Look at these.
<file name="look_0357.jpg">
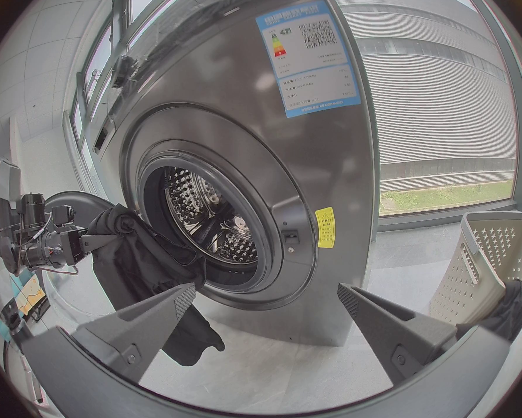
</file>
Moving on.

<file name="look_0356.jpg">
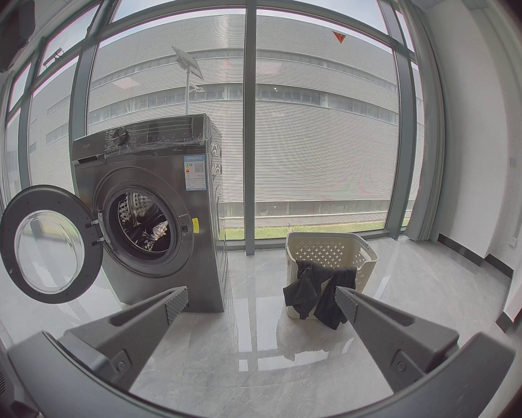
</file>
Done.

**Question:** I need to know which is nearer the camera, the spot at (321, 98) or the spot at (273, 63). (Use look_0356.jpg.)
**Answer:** The spot at (273, 63), by the look of it.

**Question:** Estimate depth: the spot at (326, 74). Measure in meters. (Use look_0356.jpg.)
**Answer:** 0.95m, roughly.

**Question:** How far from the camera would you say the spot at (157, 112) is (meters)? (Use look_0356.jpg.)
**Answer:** About 0.93m.

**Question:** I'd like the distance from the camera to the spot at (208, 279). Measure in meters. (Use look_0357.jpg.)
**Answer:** About 0.36m from the camera.

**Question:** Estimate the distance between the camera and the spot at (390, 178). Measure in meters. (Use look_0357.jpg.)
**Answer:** The depth is 0.64m.

